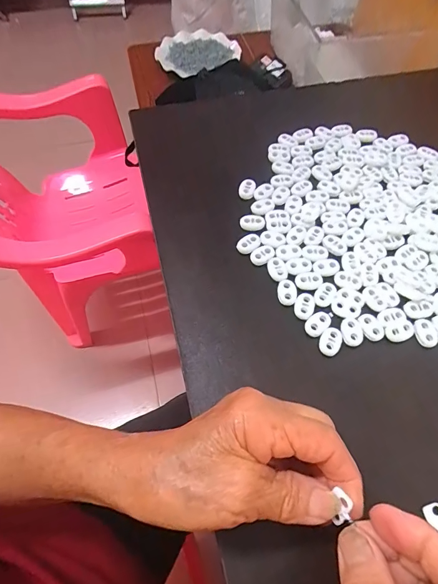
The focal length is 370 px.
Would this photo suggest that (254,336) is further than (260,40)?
No

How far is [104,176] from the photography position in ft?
3.487

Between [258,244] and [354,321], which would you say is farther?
[258,244]

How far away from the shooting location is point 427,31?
0.647m

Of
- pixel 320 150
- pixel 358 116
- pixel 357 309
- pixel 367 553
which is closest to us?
pixel 367 553

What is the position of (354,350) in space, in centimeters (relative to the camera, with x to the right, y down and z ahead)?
(10.1, 4.4, 27.7)

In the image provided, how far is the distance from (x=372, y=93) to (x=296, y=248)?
1.028 feet

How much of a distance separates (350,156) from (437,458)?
28.3cm

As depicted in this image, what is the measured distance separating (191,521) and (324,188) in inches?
11.73

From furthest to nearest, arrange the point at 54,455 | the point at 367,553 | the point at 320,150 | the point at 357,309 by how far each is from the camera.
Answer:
the point at 320,150, the point at 357,309, the point at 54,455, the point at 367,553

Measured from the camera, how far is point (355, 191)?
13.75 inches

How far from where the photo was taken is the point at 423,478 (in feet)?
0.778

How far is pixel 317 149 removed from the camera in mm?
383

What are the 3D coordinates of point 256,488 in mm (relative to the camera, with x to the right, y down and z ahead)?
(17, 89, 167)

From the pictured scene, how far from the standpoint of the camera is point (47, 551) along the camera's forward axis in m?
0.284

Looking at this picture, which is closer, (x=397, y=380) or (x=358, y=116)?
(x=397, y=380)

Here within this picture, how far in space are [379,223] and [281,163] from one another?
11.4 centimetres

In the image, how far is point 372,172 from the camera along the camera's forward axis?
0.365 meters

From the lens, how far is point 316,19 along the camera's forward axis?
3.462ft

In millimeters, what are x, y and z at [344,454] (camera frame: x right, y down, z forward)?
(62, 81, 182)

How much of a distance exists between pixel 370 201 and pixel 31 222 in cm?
91.6

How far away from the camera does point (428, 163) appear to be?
374mm

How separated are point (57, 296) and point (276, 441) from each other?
0.891 metres
